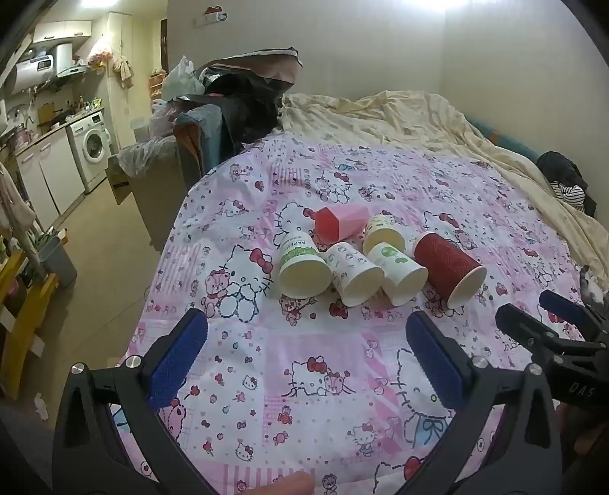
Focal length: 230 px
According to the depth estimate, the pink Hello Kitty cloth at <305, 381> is 23.3 cm from the camera.
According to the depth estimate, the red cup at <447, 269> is 30.9 cm from the camera.
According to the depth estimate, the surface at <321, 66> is 128.7 cm from the camera.
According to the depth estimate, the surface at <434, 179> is 64.5 cm from the camera.
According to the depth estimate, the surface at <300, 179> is 57.0 cm from the camera.
